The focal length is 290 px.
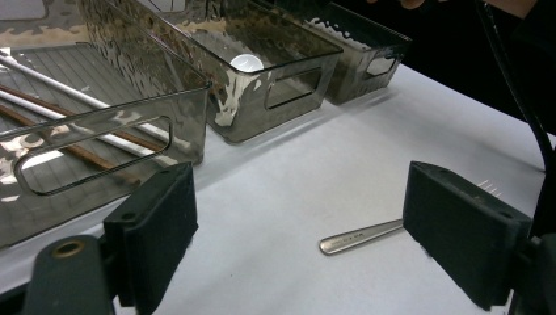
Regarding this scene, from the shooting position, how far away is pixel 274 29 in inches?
15.35

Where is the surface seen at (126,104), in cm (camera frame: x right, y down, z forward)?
(-8.6, -3.0, 16.1)

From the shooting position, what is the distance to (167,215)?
0.08 m

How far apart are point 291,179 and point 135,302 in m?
0.20

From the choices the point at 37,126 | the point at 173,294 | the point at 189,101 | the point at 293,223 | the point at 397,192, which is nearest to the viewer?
the point at 37,126

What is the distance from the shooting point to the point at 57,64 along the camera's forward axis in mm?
307

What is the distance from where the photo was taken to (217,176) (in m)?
0.24

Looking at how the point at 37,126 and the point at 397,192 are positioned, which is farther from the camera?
the point at 397,192

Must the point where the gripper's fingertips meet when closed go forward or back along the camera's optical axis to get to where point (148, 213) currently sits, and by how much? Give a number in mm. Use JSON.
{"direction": "back", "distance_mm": 46}

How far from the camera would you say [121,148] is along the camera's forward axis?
235 millimetres

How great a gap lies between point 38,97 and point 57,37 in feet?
0.39

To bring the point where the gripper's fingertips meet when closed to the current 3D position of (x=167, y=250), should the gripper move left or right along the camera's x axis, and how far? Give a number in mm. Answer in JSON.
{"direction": "left", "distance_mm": 39}

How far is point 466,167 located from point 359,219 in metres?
0.19

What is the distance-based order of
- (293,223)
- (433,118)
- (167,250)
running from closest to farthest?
1. (167,250)
2. (293,223)
3. (433,118)

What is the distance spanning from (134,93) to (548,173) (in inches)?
20.27

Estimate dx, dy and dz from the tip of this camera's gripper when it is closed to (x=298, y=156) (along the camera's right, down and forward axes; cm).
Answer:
(1.1, -0.8, 17.0)

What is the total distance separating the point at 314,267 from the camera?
0.650 feet

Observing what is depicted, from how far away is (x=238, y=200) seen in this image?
227 mm

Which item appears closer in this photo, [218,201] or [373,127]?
[218,201]

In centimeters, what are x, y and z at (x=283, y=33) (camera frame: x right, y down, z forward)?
(0.8, -16.6, 37.9)

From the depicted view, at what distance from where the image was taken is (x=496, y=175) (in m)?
0.34

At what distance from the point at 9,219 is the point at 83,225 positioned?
36 millimetres

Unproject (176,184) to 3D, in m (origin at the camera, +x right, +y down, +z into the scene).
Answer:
(-0.029, 0.008, 0.082)

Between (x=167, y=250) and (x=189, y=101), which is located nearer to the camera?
(x=167, y=250)

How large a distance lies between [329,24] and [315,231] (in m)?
0.42

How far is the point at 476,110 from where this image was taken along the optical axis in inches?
18.88

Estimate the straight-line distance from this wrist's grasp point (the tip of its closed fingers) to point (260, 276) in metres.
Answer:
0.10
